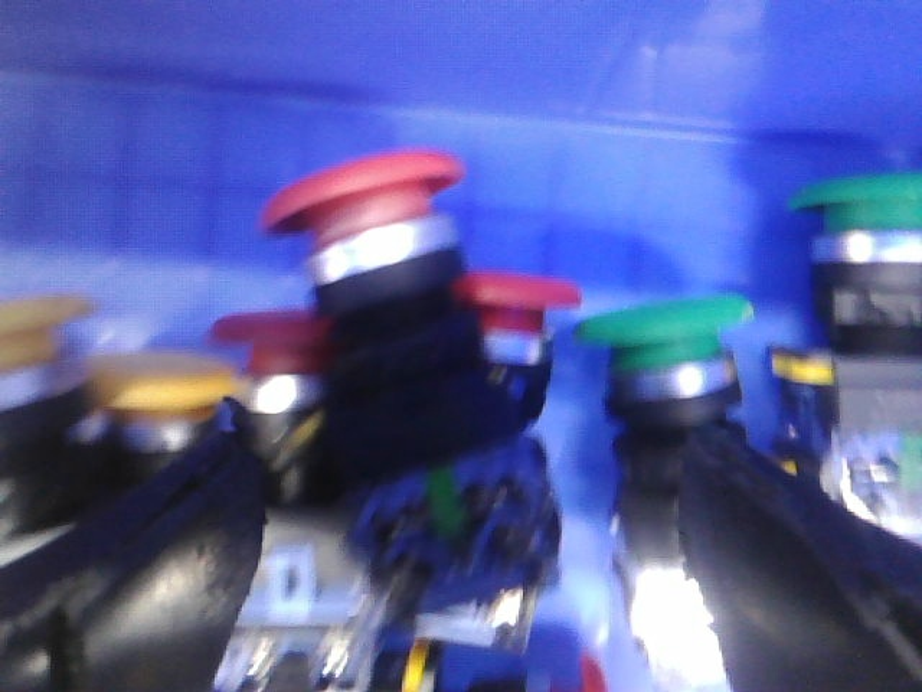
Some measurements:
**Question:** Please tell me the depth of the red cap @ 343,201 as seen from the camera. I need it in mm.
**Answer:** 117 mm

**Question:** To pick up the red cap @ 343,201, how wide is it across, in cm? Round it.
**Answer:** 1 cm

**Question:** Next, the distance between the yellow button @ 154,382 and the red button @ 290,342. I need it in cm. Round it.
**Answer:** 3 cm

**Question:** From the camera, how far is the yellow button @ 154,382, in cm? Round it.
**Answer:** 14 cm

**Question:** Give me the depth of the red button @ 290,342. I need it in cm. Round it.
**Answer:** 14 cm

